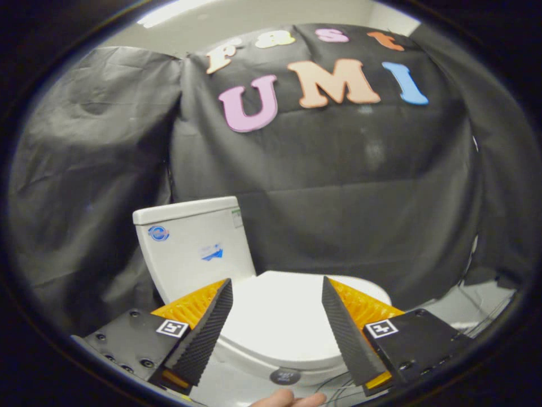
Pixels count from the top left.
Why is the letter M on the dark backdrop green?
The letter M isn't green; it's orange.

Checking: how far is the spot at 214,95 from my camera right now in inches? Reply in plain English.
The spot at 214,95 sits 31.0 inches from the camera.

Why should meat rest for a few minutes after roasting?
Resting lets the juices settle back into the meat so fewer run out when it's cut.

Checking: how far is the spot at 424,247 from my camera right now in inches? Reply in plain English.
The picture puts the spot at 424,247 at a depth of 23.0 inches.

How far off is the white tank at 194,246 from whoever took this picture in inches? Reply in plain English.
The white tank at 194,246 lies at roughly 18.3 inches from the camera.

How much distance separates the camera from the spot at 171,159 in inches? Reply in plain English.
From the viewpoint of this photo, the spot at 171,159 is 32.7 inches away.

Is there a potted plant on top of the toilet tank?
No, there is nothing on top of the toilet tank.

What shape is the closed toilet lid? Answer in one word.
Oval

